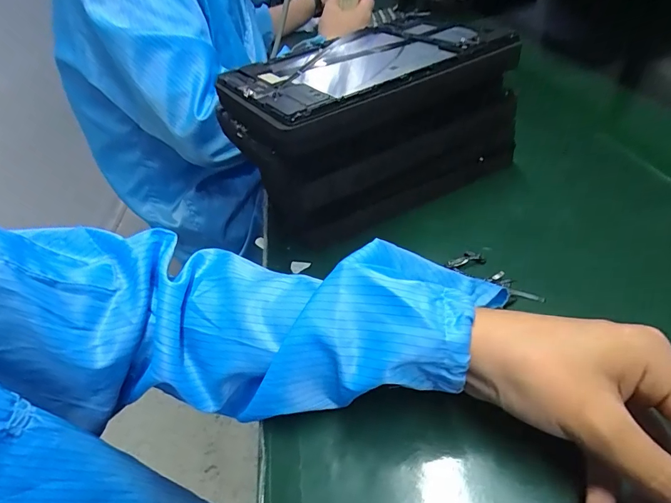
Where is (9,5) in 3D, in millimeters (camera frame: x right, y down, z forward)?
(-1091, -823, 1364)

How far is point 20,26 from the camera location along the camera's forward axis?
136.7 cm

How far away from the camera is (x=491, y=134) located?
0.417 m

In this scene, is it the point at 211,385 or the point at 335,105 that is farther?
the point at 335,105

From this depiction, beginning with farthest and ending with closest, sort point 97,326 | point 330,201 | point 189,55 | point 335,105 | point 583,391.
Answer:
point 189,55 > point 330,201 > point 335,105 > point 97,326 > point 583,391

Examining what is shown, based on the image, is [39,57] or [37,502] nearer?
[37,502]

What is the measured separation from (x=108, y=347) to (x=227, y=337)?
0.243 feet

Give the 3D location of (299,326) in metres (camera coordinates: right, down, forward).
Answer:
(-0.021, 0.043, 0.233)

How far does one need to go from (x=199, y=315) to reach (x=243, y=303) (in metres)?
0.033

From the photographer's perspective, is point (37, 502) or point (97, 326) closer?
point (37, 502)

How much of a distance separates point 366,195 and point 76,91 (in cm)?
55.5

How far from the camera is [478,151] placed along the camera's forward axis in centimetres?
41.8

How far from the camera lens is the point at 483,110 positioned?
0.397 meters

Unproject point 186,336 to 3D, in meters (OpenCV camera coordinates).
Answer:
(-0.100, 0.057, 0.272)

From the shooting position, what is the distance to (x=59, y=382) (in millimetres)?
252

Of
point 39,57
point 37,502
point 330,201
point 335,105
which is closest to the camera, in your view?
point 37,502

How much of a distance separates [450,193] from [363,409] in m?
0.249

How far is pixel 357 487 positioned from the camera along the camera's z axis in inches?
8.98

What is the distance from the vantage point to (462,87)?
0.362m

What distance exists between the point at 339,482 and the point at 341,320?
0.306 ft

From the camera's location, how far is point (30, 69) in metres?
1.411

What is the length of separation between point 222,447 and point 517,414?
3.207 feet

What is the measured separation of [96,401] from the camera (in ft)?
0.878
